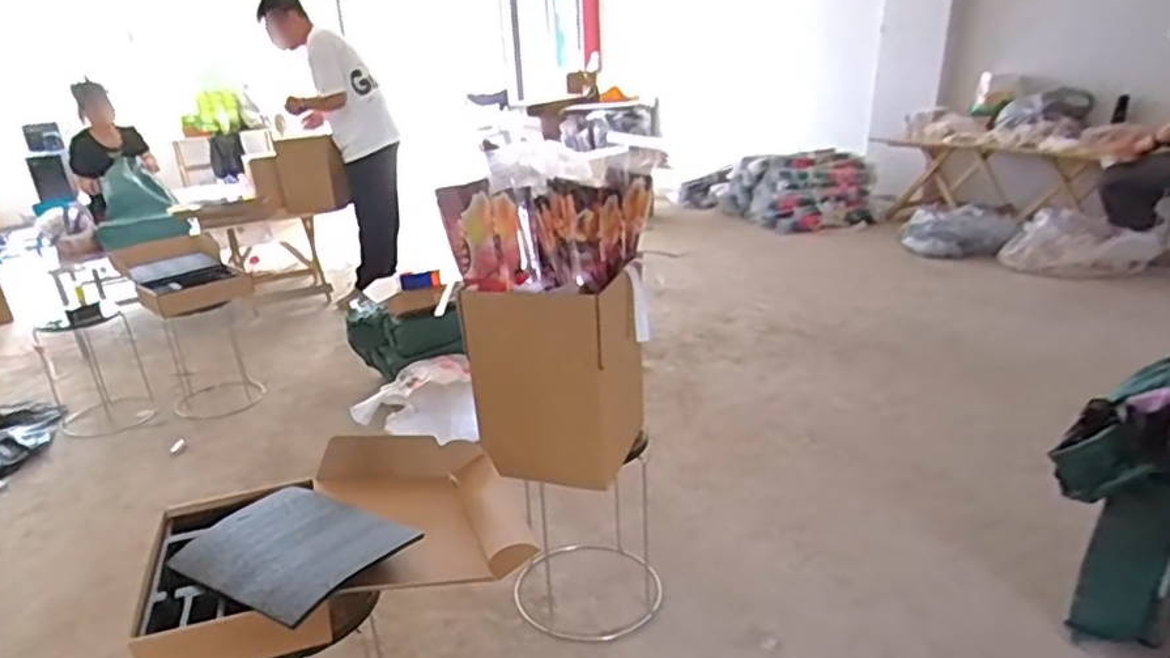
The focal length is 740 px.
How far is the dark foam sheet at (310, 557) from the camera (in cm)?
115.5
